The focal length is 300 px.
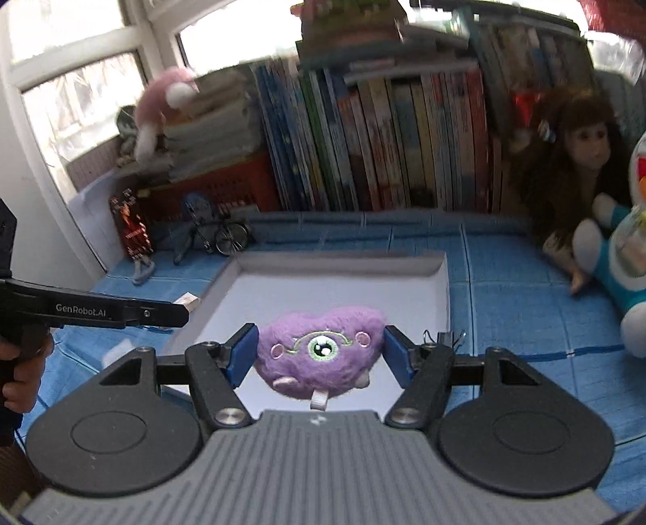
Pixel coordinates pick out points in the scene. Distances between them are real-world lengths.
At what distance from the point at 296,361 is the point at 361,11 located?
0.52 metres

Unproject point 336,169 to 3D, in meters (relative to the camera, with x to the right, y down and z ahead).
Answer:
(0.030, -0.151, 0.502)

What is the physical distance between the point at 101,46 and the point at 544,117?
3.020 ft

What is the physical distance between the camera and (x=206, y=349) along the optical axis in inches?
3.67

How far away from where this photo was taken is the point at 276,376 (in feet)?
0.41

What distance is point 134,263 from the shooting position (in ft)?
1.92

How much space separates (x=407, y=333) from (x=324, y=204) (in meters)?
0.31

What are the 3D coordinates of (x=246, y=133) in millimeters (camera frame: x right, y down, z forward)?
(-118, -200, 453)

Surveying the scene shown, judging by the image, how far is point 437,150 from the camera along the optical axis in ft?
1.45

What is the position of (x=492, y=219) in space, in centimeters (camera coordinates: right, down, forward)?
(27.2, -5.9, 41.6)

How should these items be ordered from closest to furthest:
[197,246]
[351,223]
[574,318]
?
[574,318] → [351,223] → [197,246]

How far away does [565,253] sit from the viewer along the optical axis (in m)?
0.28

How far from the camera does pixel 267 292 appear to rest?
0.40 metres

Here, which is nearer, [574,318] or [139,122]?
[574,318]

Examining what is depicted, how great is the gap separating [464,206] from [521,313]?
249 mm

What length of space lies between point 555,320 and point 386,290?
20.7cm

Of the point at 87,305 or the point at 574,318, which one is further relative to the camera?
the point at 574,318

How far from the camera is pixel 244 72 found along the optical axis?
0.43 metres

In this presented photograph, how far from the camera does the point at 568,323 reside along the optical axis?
0.780 feet

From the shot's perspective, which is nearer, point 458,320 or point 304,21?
point 458,320

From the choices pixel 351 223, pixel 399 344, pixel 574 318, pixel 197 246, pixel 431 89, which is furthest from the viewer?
pixel 197 246

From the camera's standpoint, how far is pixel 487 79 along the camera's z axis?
335 mm
